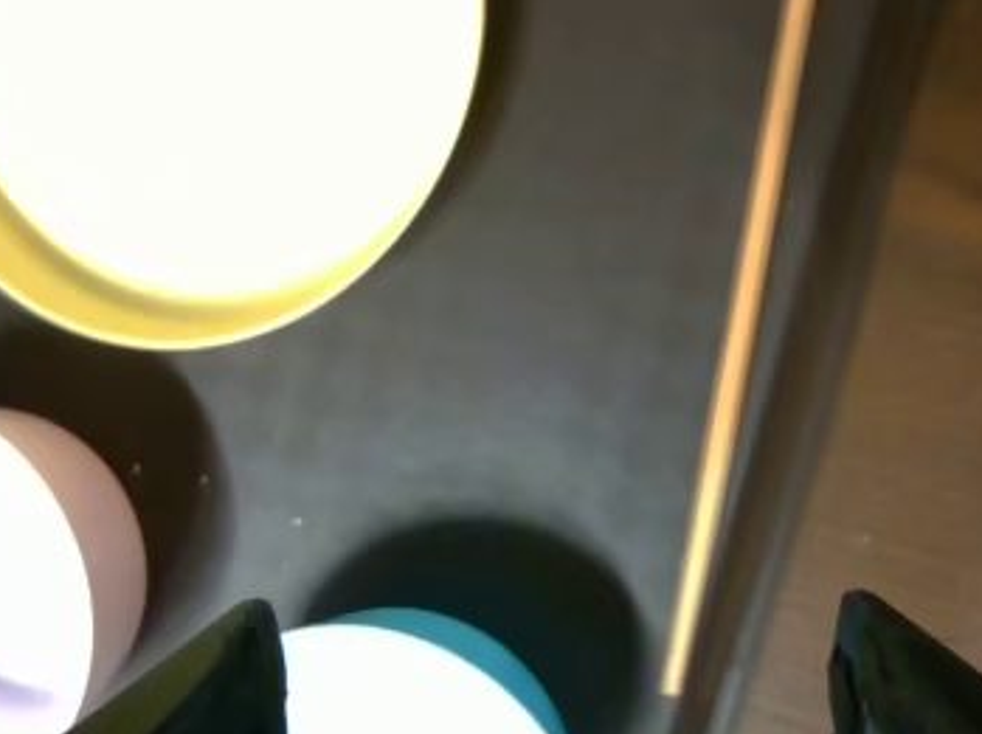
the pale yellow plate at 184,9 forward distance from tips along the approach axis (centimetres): 21.2
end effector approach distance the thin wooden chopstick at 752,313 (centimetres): 15.9
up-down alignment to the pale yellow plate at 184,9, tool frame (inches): 1.9 up
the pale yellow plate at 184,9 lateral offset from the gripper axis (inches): 4.2 left
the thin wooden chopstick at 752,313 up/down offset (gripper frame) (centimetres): 2.6 down
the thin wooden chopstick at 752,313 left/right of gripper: right
